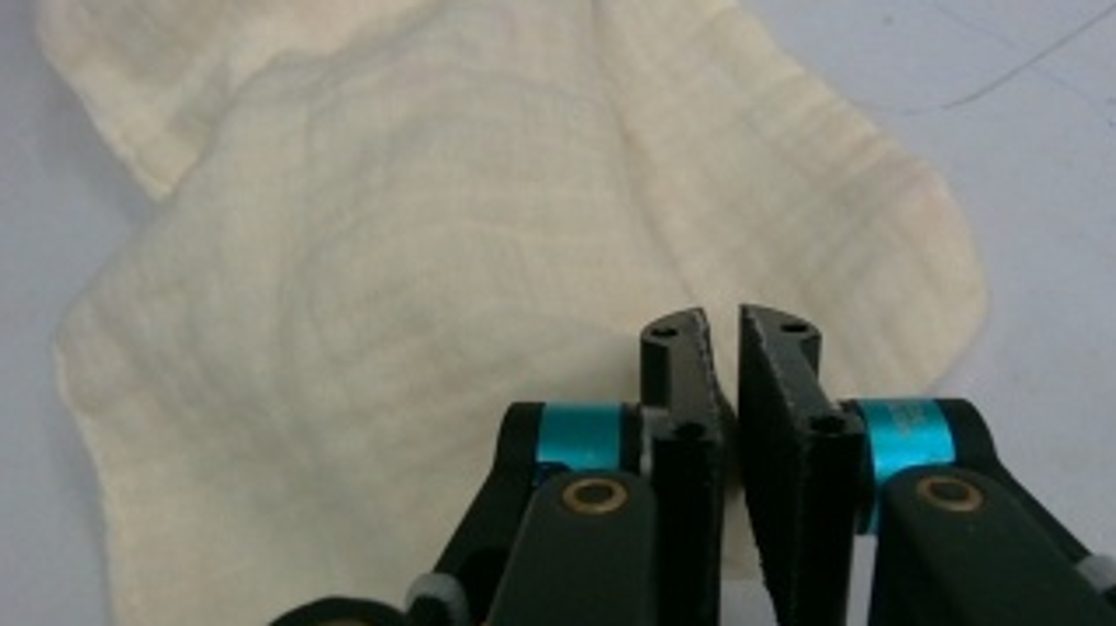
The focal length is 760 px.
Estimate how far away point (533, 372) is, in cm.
10.8
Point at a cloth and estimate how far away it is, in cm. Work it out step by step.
Position in the image: (481, 145)
Edge pixels: (68, 313), (972, 255)
Span in the image = sqrt((972 - 68)^2 + (313 - 255)^2) = 906 px
Actual span ≈ 16.7 cm
Distance = focal length * actual span / span in the image = 760 * 16.7 / 906 = 14.0 cm
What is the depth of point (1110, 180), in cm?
14.4
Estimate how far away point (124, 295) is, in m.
0.133
